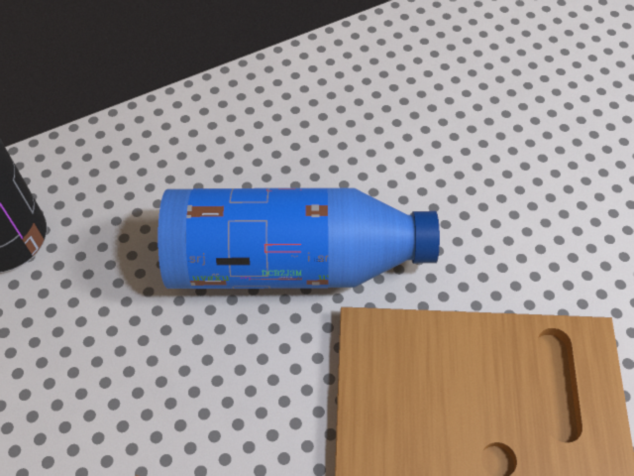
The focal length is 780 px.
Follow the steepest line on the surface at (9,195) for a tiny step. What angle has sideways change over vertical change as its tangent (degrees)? 0 deg
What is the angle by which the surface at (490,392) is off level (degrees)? 0 deg
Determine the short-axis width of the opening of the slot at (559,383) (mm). 19 mm
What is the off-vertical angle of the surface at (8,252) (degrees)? 0 deg
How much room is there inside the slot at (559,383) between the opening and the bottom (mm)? 10 mm
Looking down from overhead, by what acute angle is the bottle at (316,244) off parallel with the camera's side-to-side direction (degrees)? 0 deg
